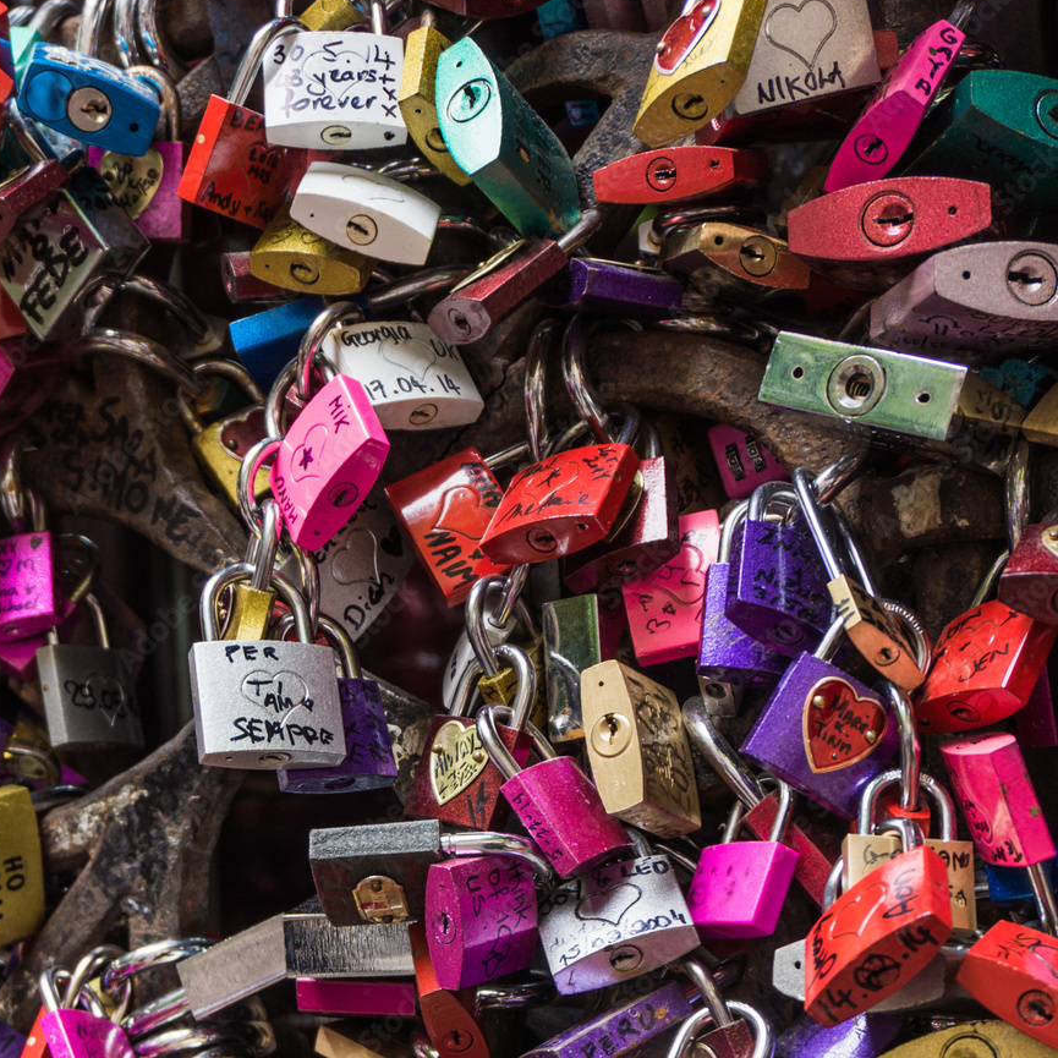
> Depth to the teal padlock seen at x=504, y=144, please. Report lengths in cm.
about 43.8 cm
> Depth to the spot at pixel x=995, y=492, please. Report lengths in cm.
about 43.0 cm
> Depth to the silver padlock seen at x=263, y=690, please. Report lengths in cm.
about 43.3 cm
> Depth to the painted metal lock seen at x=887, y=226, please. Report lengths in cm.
about 41.5 cm
